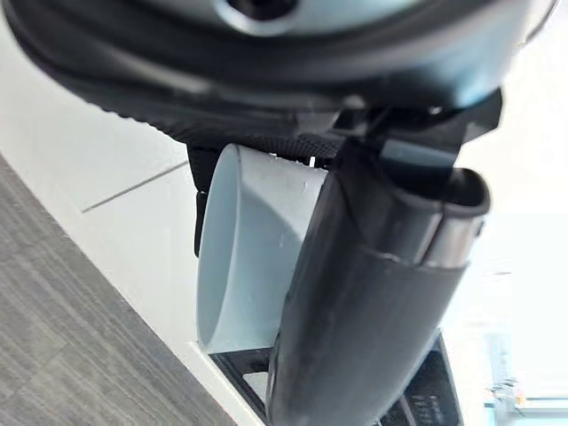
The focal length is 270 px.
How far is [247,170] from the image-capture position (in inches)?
3.54

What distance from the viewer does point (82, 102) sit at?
0.47m

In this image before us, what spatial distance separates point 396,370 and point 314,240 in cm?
3.9

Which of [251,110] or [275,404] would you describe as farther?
[275,404]

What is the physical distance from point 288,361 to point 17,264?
75.5cm

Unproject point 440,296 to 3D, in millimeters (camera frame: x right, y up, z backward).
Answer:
(33, -16, -60)

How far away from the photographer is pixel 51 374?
1.836 feet

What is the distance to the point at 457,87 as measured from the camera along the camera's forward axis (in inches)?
1.86

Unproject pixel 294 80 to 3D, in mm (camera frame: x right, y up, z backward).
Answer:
(0, 25, -46)

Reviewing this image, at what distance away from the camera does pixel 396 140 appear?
53 millimetres

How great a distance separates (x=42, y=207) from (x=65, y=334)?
29.4 centimetres

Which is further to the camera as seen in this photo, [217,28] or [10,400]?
[10,400]

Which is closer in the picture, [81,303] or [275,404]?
[275,404]

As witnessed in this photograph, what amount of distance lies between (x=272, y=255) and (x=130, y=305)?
2.664 feet

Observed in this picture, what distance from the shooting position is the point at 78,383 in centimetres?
59.7

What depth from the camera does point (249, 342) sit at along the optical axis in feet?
0.30

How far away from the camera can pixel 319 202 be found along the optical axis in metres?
0.07

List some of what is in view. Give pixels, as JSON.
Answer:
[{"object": "cup", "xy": [248, 248]}]
